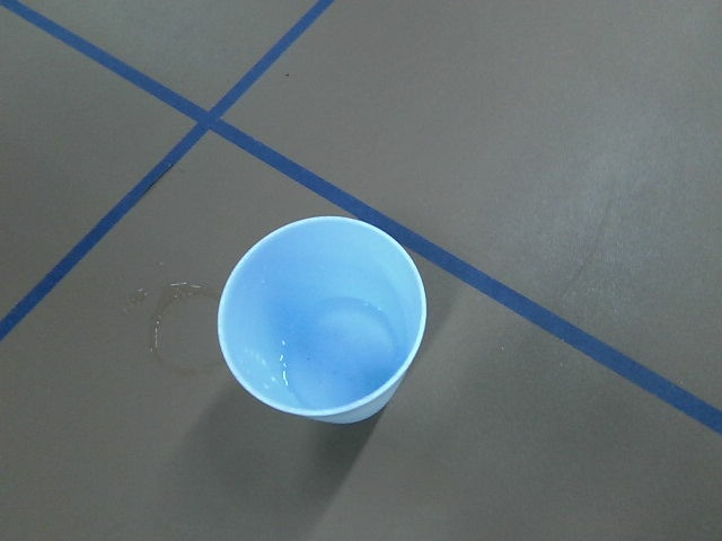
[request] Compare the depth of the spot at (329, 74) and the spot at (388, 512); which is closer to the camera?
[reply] spot at (388, 512)
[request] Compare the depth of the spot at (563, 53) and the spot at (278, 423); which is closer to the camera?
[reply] spot at (278, 423)
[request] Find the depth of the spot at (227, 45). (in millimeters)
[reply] 364
